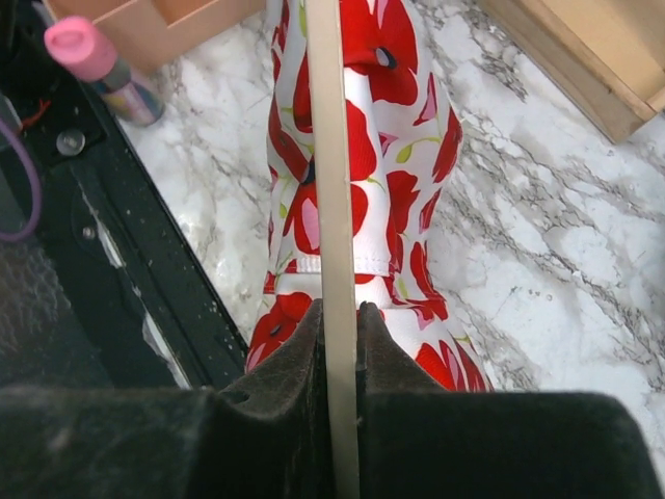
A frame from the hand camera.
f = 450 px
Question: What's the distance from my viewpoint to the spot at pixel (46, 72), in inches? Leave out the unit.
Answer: 19.0

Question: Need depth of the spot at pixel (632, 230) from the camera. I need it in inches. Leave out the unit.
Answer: 16.9

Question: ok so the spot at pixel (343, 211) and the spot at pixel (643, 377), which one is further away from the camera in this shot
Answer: spot at pixel (643, 377)

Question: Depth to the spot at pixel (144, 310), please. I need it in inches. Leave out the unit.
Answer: 18.2

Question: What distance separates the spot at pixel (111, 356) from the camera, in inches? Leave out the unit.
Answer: 17.9

